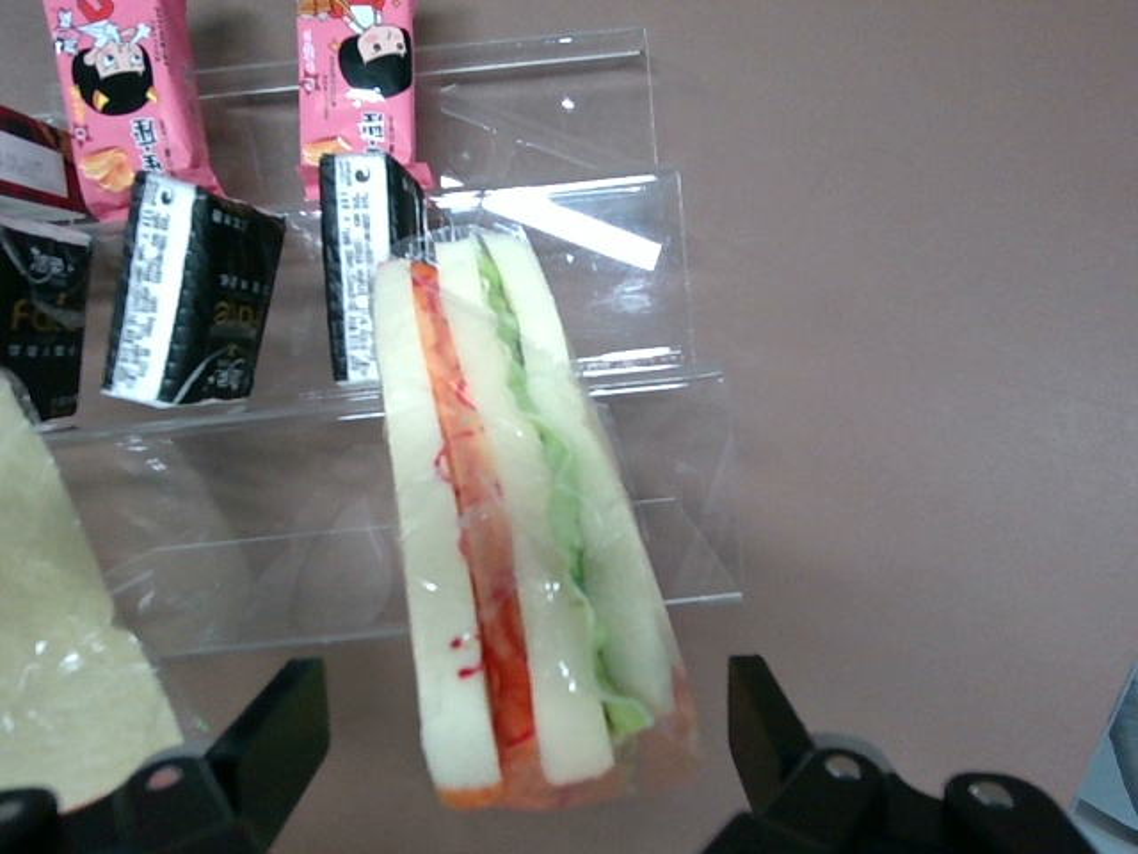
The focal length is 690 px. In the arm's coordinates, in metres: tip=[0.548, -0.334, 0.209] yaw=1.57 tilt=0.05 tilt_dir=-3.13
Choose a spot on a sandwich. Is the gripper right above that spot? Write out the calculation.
Sandwich: at (555, 701)
Spot straight below the gripper: (533, 663)
Error right in the picture ≈ 0.006 m
Error up in the picture ≈ 0.008 m, ignoring height (the point only appears below the landing spot because of the viewpoint)
Picture right, in the arm's axes = (cos(yaw), sin(yaw)) = (cos(1.57), sin(1.57)) = (0.001, 1.000)
Picture up, in the arm's axes = (-sin(yaw), cos(yaw)) = (-1.000, 0.001)
Move = error right × picture right + error up × picture up = 0.006 × (0.001, 1.000) + 0.008 × (-1.000, 0.001) = (-0.008, 0.006) m
Goal = tip + move = (0.548, -0.334) + (-0.008, 0.006) = (0.540, -0.328) m
Length of the move = √((-0.008)² + 0.006²) = 0.010 m
Lined up (within 0.02 m)? 0.010 < 0.02, so yes
